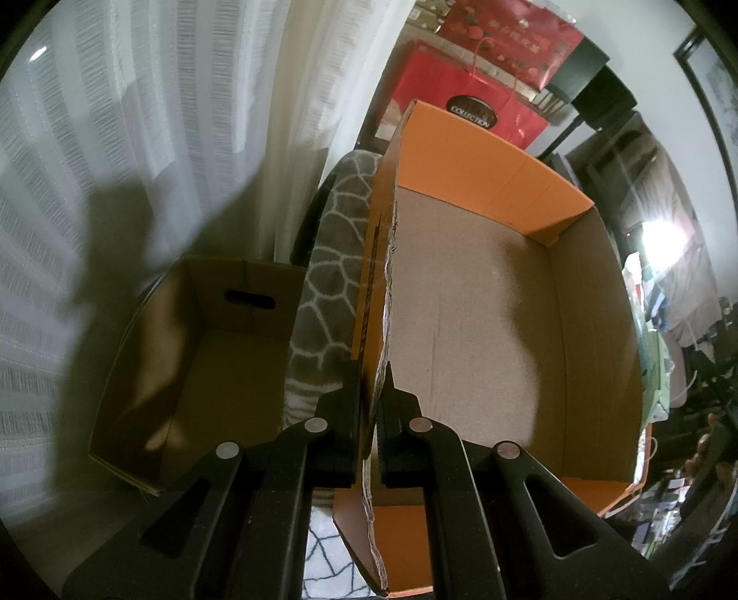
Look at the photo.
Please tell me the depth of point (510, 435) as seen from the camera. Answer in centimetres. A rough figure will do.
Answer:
20 cm
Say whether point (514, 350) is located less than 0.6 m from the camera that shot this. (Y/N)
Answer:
Y
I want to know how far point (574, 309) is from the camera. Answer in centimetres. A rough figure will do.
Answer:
26 cm
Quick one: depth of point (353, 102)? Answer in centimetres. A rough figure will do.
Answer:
24 cm
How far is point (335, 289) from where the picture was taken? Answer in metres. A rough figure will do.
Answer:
0.21 m
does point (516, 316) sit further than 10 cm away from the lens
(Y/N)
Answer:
Y
